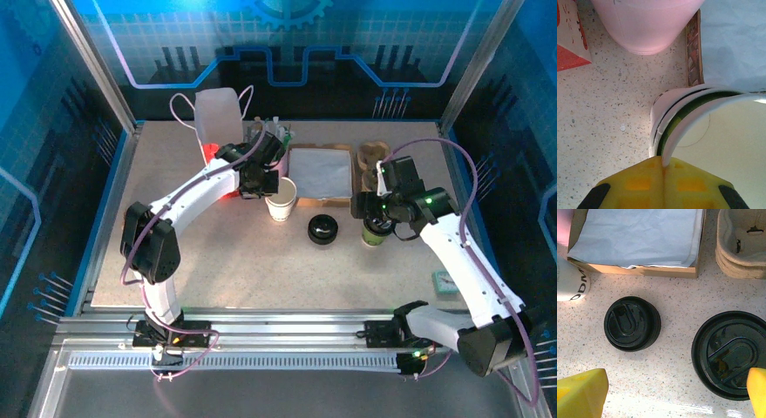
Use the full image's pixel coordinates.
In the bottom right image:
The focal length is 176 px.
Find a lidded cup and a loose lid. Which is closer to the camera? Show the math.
Lidded cup: at (736, 353), depth: about 16.3 cm
Loose lid: at (632, 323), depth: about 26.4 cm
Depths: 16.3 < 26.4
Closer to the camera: lidded cup
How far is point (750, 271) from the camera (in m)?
0.217
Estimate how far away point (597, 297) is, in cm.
32.6
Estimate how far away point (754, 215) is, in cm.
23.5
